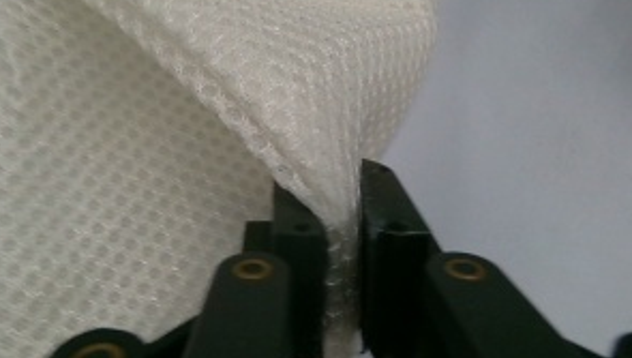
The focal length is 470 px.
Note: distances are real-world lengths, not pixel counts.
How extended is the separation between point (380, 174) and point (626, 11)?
0.532 feet

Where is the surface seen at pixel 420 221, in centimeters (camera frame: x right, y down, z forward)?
(1.7, 0.7, 7.7)

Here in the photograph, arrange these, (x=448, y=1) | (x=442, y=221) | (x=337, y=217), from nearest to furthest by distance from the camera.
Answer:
(x=337, y=217)
(x=442, y=221)
(x=448, y=1)

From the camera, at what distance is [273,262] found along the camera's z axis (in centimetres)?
7.0

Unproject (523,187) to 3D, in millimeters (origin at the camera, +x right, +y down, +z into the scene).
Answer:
(63, 3, 145)

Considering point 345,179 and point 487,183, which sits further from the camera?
point 487,183

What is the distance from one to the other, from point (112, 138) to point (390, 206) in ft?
0.19

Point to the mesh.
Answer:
[341, 202]

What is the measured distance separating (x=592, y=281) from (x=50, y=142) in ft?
0.48

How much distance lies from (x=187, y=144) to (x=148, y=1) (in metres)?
0.03

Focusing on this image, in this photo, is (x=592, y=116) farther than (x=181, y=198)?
Yes

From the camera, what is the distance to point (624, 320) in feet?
0.46

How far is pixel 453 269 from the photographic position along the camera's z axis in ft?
0.23

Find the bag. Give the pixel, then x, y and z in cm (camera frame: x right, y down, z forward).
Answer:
(151,146), at (-3.5, -0.7, 9.5)

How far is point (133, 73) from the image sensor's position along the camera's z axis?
9.6 cm

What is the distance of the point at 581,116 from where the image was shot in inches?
6.46

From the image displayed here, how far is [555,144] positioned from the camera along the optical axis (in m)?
0.16

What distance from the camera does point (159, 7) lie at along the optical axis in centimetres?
8.7

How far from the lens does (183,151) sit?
3.79 inches
